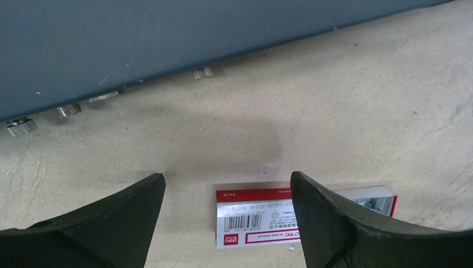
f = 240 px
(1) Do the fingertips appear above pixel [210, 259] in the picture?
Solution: yes
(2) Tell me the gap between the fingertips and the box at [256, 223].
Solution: 4.1 cm
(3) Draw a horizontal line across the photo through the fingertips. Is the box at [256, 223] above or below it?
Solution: below
